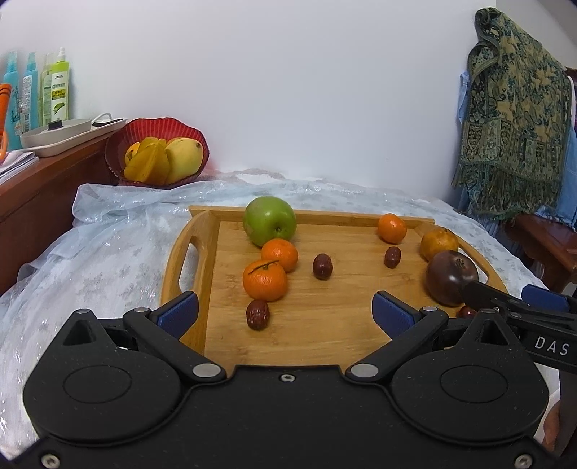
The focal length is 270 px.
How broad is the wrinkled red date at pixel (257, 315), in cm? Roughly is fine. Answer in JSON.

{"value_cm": 2}

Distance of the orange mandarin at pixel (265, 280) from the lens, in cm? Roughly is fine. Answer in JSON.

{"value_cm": 22}

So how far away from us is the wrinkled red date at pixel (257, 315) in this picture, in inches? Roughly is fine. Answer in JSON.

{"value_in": 8}

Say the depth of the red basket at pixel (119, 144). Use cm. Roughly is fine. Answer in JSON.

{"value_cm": 45}

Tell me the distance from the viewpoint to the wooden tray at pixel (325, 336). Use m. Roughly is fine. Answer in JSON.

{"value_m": 0.21}

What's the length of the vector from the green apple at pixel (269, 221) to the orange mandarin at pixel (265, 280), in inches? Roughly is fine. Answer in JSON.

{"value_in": 3}

